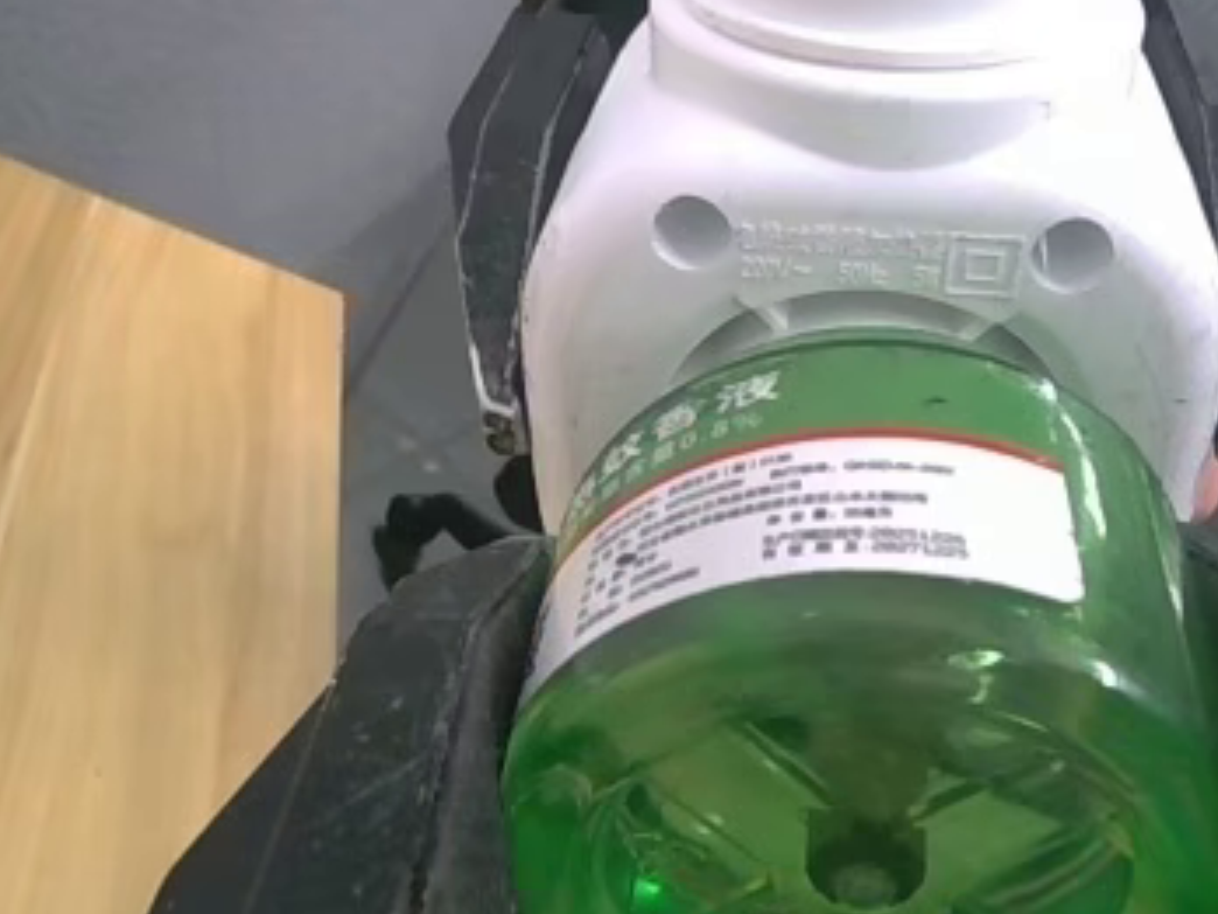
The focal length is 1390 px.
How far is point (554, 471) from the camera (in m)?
0.109
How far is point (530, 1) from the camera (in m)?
0.156
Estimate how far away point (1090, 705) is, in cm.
6.7
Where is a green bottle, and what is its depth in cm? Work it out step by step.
Position in the image: (869, 786)
Edge pixels: (510, 765), (1202, 658)
Span in the image = √((1202 - 510)² + (765 - 658)²) = 700 px
Real span ≈ 3.7 cm
Distance = focal length × real span / span in the image = 1390 × 3.7 / 700 = 7.3 cm
